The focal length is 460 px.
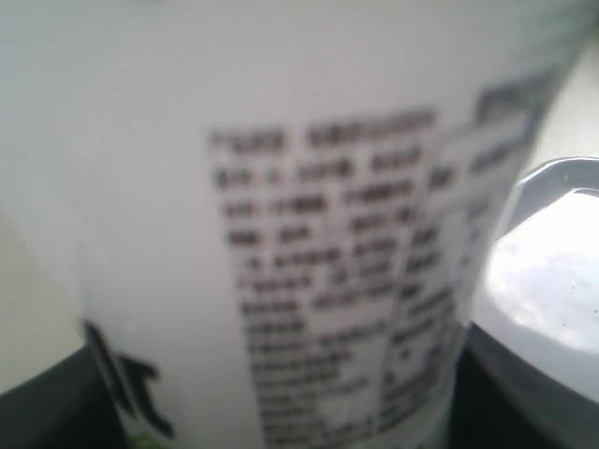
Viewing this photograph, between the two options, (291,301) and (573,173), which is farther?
(573,173)

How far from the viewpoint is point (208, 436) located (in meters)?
0.060

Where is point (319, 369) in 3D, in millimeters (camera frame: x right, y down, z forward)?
(3, 22, 63)

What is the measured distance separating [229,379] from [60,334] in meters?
0.159

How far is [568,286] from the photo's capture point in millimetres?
190

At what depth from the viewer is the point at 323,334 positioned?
0.061m

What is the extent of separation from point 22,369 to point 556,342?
0.199 meters

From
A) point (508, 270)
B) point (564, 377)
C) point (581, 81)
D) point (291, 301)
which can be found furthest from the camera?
point (581, 81)

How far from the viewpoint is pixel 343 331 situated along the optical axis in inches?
2.42

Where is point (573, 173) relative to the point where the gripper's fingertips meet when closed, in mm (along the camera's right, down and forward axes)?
(149, -48, 136)

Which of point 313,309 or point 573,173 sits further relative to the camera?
point 573,173

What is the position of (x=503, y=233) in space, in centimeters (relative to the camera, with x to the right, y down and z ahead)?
(9.8, 1.4, 22.2)

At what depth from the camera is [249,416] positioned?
2.55 inches

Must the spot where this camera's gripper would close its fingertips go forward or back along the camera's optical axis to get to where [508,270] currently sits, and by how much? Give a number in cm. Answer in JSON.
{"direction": "forward", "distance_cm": 8.1}

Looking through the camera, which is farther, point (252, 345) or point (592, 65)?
point (592, 65)

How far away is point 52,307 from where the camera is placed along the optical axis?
0.676 feet

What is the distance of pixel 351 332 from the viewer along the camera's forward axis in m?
0.062

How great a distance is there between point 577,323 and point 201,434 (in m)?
0.164

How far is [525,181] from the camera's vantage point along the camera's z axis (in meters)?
0.248

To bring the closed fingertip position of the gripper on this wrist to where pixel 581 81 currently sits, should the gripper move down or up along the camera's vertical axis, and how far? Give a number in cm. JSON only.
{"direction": "up", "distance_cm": 13.1}

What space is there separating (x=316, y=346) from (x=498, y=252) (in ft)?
0.573

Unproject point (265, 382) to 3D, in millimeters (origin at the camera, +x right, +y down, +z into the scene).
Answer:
(-4, 24, 63)

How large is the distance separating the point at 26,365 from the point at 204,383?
5.94 inches

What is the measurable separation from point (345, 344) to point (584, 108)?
1.141ft

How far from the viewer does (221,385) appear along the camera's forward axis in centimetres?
6.4

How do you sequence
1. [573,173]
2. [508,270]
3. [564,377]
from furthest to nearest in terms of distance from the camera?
1. [573,173]
2. [508,270]
3. [564,377]

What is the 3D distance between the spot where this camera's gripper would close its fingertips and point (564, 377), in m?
0.098
